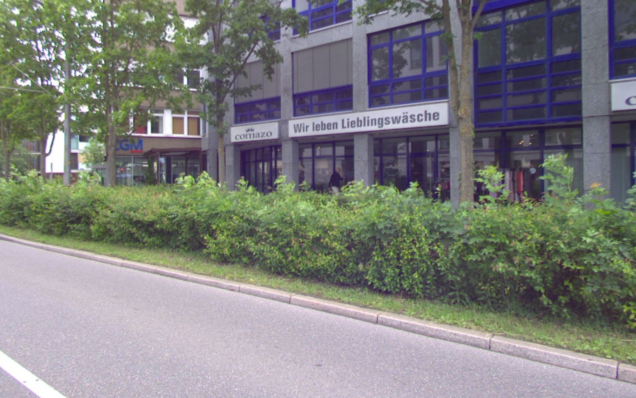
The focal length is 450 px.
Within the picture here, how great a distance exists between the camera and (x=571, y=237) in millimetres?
4471

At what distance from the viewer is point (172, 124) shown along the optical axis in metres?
31.6

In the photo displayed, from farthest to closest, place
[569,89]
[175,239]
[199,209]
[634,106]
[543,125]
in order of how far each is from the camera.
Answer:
[543,125]
[569,89]
[634,106]
[175,239]
[199,209]

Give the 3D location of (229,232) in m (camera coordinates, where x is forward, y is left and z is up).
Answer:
(7.50, 1.46, -0.54)

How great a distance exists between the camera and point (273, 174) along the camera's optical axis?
23874mm

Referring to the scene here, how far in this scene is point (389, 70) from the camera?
16.5 metres

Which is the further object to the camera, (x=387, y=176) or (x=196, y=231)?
(x=387, y=176)

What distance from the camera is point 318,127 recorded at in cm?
1821

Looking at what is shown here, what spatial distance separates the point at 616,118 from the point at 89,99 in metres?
21.4

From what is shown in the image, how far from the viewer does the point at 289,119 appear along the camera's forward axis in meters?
19.3

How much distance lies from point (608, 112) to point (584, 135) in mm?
2811

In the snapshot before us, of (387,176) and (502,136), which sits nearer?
(502,136)

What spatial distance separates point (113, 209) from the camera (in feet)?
32.4

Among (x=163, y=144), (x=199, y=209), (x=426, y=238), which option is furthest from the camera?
(x=163, y=144)

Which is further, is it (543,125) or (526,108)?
(543,125)

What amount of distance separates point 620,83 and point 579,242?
10088 millimetres

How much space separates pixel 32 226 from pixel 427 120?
12516mm

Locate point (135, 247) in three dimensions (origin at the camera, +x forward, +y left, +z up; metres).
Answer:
(9.12, 3.74, -0.96)

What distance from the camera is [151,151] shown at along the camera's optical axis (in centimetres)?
3081

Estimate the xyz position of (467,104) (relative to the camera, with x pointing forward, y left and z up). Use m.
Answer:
(10.71, -3.47, 2.14)

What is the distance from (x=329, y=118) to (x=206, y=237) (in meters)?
11.2

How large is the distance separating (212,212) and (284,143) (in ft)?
40.3

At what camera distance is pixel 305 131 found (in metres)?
18.7
